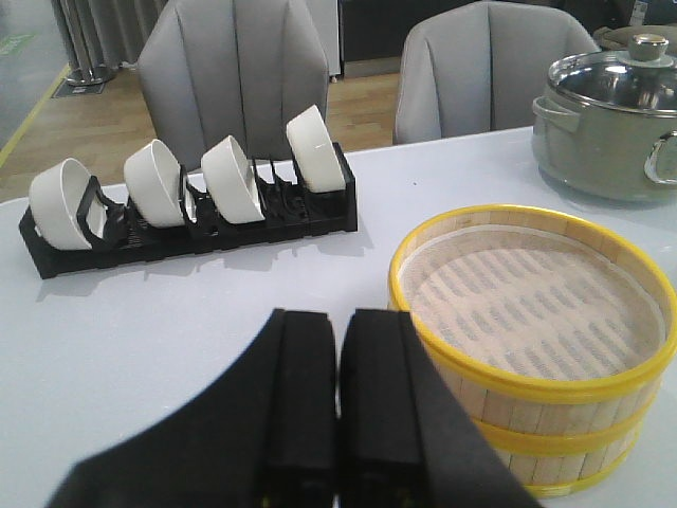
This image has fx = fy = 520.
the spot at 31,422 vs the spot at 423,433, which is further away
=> The spot at 31,422.
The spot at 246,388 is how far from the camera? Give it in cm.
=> Approximately 8.1 cm.
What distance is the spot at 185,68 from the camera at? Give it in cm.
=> Approximately 139.7 cm.
